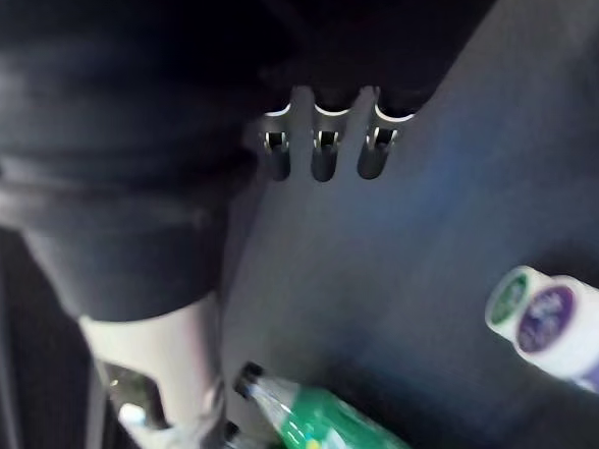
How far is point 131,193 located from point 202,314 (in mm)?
54

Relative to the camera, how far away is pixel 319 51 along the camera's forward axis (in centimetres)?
6.5

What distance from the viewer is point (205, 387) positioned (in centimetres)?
12.7

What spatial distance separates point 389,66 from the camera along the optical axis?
73mm

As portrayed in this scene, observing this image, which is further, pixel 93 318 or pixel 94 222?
pixel 93 318

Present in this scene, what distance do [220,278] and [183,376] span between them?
4.7 cm

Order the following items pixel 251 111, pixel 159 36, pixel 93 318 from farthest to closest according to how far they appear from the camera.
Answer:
pixel 93 318, pixel 251 111, pixel 159 36

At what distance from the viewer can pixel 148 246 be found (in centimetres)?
7.5

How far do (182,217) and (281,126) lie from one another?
89 mm

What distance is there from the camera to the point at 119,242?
72 millimetres

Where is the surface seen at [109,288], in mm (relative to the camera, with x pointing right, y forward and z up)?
(-53, 82, -18)

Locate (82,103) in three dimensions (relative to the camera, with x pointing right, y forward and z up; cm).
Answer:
(-3.6, 4.9, 2.0)

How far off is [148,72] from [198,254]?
4.8cm

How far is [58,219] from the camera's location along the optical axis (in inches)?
2.43

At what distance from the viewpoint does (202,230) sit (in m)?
0.078

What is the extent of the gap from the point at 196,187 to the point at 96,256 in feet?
0.102

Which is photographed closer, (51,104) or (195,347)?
(51,104)

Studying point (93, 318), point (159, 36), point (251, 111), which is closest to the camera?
point (159, 36)

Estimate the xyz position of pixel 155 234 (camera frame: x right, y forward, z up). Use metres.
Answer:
(-0.035, 0.073, -0.002)

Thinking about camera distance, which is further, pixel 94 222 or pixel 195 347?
pixel 195 347

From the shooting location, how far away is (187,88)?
5.6cm

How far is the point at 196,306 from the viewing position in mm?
100

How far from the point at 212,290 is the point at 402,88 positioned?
0.268 ft
